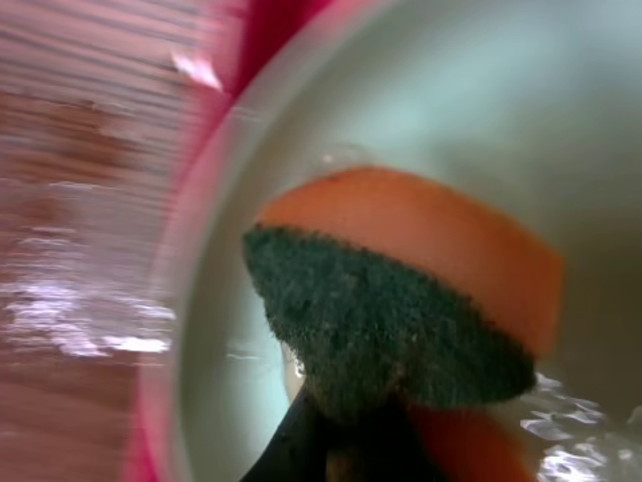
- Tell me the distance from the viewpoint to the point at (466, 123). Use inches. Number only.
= 3.5
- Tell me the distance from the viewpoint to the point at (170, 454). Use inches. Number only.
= 4.8
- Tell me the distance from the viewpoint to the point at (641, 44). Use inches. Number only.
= 3.0
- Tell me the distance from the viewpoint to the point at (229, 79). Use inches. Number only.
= 3.7
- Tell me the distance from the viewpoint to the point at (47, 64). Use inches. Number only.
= 3.9
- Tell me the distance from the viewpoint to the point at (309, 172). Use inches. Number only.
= 3.8
